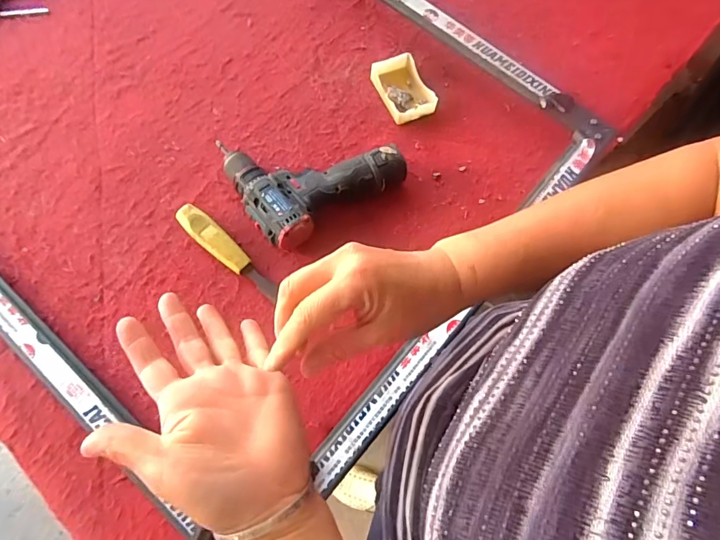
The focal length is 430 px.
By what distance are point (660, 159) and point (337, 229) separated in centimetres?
34.2

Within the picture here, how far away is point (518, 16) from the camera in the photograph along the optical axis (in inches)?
28.37

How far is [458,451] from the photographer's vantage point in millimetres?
182

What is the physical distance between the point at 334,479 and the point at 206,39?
65.2 centimetres

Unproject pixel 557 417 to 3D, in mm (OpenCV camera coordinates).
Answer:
(75, 56, 164)

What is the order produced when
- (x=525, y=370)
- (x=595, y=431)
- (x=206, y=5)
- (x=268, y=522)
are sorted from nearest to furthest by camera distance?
(x=595, y=431) → (x=525, y=370) → (x=268, y=522) → (x=206, y=5)

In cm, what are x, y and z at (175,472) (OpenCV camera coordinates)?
(-10.2, 11.2, 23.7)

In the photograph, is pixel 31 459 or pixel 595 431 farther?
pixel 31 459

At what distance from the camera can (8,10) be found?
2.187 feet

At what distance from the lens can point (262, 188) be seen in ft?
1.71

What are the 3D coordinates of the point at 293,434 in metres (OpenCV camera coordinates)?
(-0.042, 0.105, 0.276)

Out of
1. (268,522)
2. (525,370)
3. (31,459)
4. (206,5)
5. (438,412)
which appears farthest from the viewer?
(206,5)

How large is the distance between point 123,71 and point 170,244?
0.999 feet

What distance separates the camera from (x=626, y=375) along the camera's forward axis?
0.16 m

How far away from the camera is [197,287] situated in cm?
52.2

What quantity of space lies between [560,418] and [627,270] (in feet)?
0.25

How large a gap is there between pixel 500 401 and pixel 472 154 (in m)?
0.49

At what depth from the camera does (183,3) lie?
0.69 meters

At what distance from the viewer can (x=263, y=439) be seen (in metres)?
0.27

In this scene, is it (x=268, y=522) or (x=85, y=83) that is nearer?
(x=268, y=522)

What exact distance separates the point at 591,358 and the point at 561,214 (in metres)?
0.16

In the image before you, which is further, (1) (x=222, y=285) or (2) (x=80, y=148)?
(2) (x=80, y=148)

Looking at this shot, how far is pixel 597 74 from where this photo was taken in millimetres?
681
